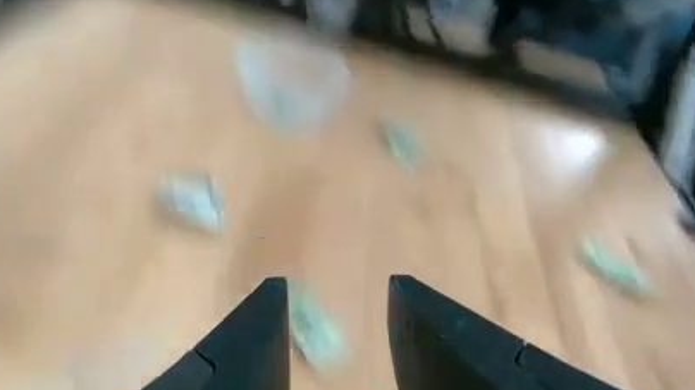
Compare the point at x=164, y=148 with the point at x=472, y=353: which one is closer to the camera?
point at x=472, y=353

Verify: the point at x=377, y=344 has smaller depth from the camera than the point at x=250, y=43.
yes

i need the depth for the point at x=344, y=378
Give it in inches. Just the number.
12.8

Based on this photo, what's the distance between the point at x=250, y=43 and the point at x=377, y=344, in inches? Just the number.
12.6

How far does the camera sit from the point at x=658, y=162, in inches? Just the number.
27.2

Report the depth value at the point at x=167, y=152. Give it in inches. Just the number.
17.2

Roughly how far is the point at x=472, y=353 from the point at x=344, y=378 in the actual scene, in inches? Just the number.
10.5

